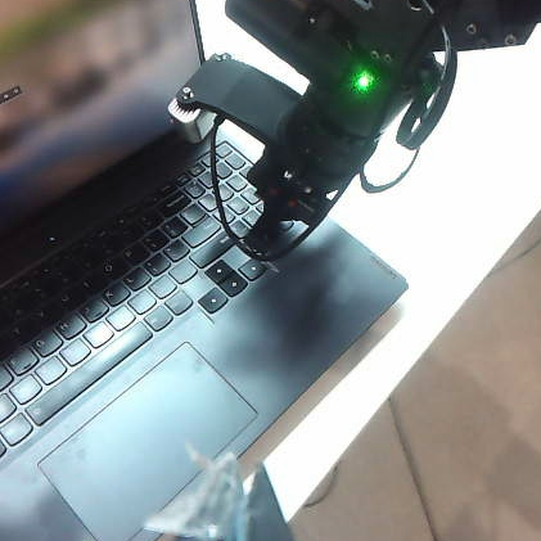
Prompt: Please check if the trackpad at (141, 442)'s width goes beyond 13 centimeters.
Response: No

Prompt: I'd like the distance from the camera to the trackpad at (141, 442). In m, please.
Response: Somewhere near 0.381 meters.

